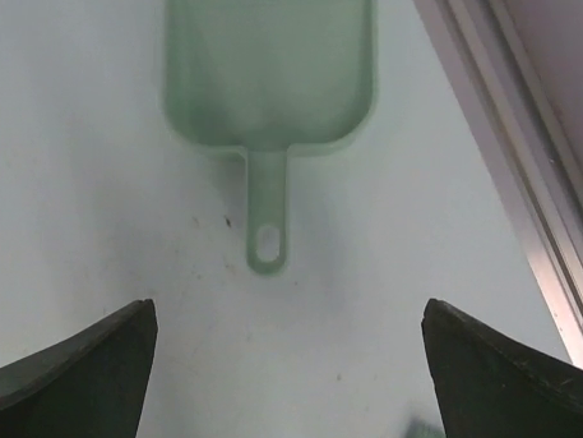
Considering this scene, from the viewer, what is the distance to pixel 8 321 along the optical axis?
1.142ft

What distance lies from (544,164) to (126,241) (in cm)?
29.6

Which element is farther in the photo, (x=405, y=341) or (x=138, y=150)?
(x=138, y=150)

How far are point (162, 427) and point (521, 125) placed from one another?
325 millimetres

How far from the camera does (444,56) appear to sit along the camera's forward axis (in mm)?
350

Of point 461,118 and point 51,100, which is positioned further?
point 51,100

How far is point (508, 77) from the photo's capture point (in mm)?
360

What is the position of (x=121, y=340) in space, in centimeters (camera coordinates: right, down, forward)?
(-4.1, 3.0, 11.9)

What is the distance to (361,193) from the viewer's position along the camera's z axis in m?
0.337

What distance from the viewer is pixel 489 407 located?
96 millimetres

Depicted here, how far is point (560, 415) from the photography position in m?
0.071

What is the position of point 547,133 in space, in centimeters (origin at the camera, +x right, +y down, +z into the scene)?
(18.0, -6.0, 35.3)

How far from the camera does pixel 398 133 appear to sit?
0.339 m

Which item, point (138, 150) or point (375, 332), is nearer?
point (375, 332)

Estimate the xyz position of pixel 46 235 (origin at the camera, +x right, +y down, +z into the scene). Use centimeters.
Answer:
(-17.4, 1.2, 35.2)

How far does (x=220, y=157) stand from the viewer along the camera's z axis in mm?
347

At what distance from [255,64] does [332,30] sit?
5.7 centimetres

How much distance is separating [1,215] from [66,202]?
50 mm

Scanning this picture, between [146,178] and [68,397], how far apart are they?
27.4 centimetres

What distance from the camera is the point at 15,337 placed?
1.136 ft

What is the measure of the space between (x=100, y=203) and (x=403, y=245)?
21.2 centimetres
